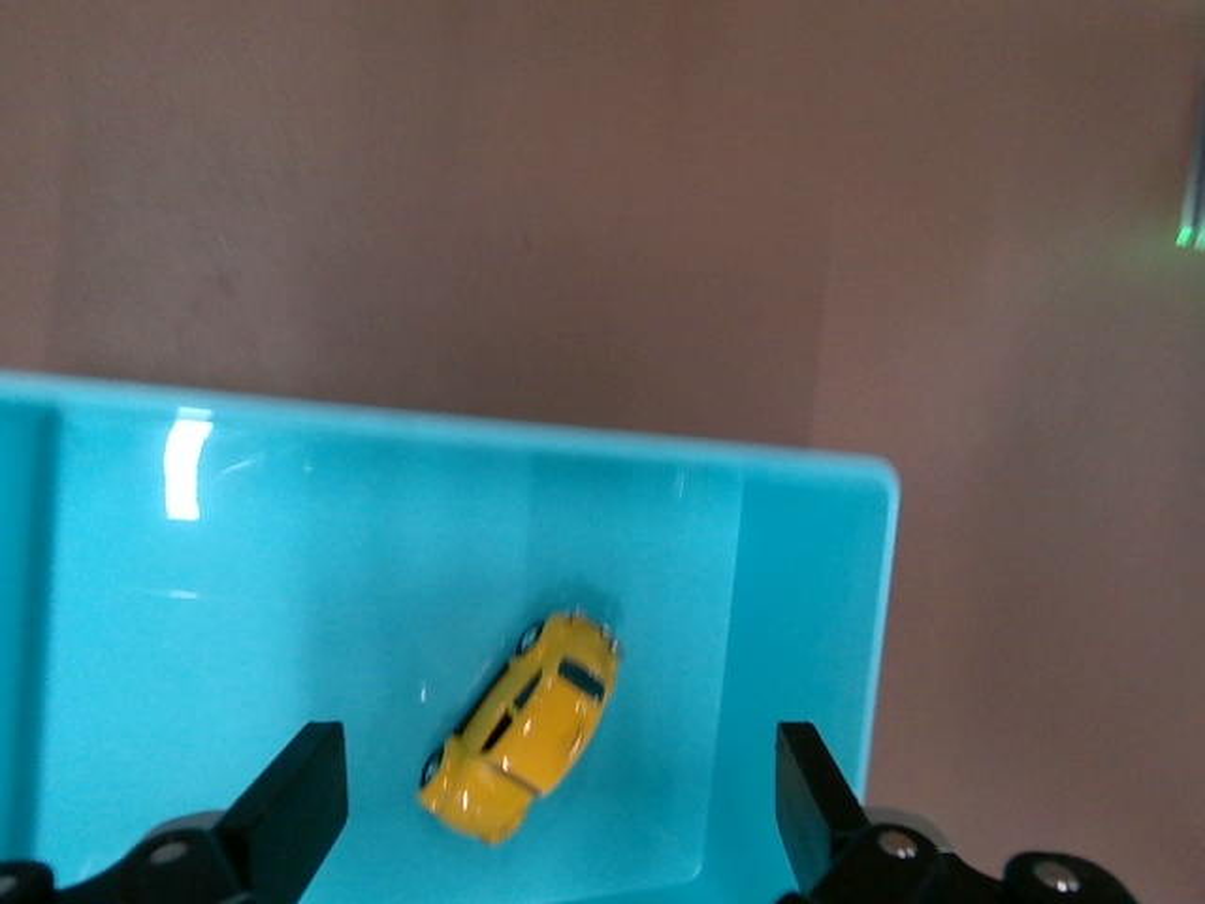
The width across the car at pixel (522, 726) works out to 5 centimeters.
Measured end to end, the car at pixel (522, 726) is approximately 10 centimeters.
